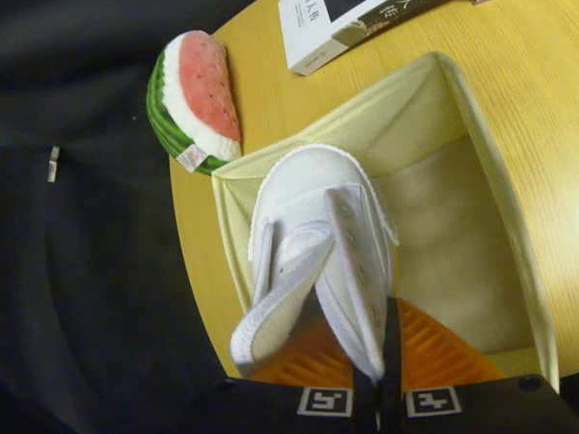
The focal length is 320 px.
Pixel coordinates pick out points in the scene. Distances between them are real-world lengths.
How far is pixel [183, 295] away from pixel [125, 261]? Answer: 20.6 cm.
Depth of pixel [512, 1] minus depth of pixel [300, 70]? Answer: -17.5 cm.
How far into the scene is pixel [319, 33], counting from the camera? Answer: 34.2 cm.
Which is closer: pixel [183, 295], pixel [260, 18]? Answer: Pixel [260, 18].
